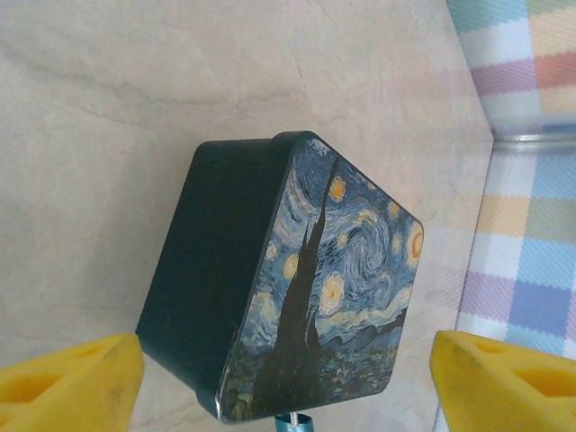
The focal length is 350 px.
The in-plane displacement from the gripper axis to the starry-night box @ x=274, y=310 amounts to 4 millimeters to the left and 31 millimeters down.
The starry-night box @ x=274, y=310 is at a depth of 153 millimeters.
